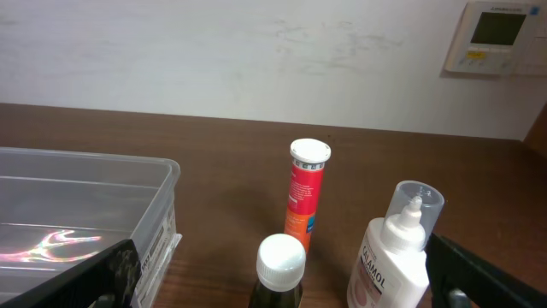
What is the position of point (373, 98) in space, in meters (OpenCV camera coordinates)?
(0.219, -0.115, 0.589)

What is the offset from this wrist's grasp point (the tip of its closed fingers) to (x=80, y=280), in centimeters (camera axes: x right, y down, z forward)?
(-4.6, -0.4, -2.9)

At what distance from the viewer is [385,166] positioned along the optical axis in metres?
0.481

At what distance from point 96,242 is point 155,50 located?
0.405 meters

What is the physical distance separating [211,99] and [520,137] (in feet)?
2.282

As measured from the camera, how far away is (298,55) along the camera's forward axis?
21.71 inches

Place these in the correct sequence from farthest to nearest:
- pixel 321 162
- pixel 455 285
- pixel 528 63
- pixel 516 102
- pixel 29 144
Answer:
pixel 516 102 → pixel 528 63 → pixel 29 144 → pixel 321 162 → pixel 455 285

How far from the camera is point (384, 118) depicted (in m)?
0.610

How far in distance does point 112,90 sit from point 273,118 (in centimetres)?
36.1

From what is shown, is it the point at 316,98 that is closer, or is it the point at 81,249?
the point at 81,249

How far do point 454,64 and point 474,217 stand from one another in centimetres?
32.5

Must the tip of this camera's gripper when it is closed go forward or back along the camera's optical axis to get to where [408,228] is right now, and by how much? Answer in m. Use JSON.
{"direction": "forward", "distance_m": 0.087}

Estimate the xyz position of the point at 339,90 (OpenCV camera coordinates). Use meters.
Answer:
(0.144, -0.132, 0.582)

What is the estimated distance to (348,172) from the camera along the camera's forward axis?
1.498 ft

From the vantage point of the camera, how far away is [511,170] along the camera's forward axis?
499mm

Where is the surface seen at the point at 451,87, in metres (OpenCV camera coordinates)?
(0.374, -0.135, 0.569)

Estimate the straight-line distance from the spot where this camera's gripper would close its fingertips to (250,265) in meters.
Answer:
0.209

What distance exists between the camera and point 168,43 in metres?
0.552

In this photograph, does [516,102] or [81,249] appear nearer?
[81,249]

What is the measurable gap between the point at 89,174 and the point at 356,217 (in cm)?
31.2

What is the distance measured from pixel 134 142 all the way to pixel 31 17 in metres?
0.335

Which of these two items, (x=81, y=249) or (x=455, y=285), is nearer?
(x=455, y=285)

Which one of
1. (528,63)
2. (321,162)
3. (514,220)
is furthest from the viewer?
(528,63)

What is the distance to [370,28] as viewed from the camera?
521 mm

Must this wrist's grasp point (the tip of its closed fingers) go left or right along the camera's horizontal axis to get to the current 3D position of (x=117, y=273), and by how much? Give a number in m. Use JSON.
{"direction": "left", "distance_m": 0.043}

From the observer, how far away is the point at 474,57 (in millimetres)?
537

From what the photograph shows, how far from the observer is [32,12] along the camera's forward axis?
535 mm
